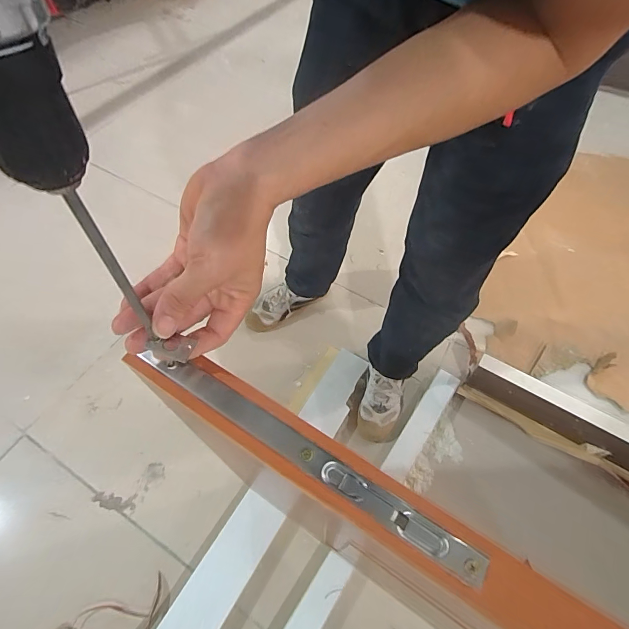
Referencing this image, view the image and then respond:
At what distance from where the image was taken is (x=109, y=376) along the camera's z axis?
1.03 metres

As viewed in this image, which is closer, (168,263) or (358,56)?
(168,263)

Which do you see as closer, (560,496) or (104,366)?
(560,496)

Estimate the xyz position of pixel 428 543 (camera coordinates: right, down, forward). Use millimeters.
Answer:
(72, 144, 233)

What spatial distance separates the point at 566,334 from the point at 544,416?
30.5cm

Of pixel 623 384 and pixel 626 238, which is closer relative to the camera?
pixel 623 384

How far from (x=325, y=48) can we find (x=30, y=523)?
43.19 inches

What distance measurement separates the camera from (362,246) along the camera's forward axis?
1.27 m

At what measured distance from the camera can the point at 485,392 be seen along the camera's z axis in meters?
1.01

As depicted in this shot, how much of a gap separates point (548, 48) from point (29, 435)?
120.0 cm

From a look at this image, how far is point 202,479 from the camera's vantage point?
890 mm

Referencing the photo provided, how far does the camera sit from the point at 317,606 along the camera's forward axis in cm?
73.7

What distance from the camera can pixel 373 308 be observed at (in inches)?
45.49

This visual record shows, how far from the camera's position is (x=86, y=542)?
81.4cm

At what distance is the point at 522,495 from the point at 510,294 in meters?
0.60

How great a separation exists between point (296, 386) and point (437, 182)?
2.150 ft

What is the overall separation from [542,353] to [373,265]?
0.56m

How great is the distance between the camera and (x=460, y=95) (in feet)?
0.86

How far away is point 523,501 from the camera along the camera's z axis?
2.979 ft

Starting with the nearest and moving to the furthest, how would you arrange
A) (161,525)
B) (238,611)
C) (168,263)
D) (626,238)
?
(168,263), (238,611), (161,525), (626,238)

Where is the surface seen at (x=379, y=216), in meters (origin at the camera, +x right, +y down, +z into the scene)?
(0.223, -0.337, 1.296)

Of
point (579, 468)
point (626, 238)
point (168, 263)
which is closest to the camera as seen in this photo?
point (168, 263)

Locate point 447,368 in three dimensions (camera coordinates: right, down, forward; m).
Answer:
(0.378, 0.154, 1.069)
